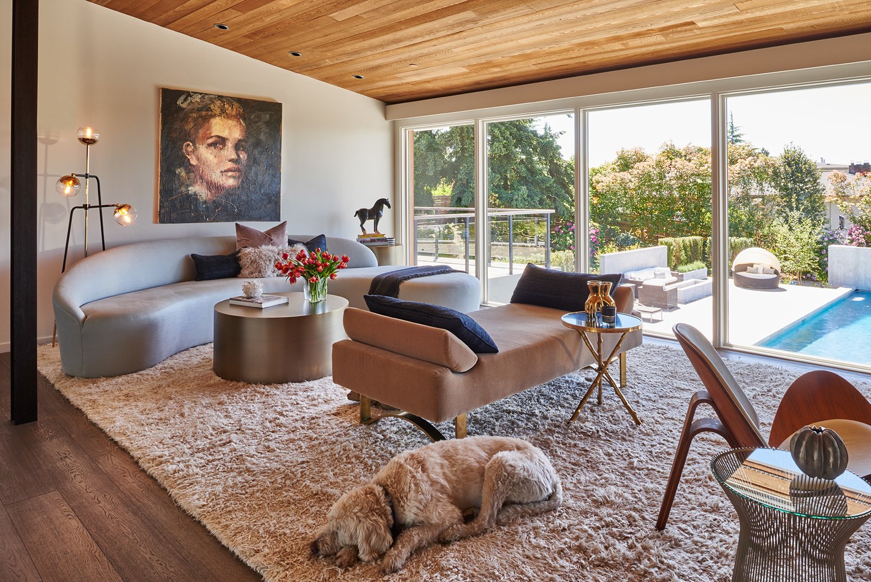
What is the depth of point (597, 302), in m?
3.344
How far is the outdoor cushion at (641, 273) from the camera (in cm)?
548.4
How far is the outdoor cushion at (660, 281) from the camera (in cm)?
539.1
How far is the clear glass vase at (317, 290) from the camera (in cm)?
434.8
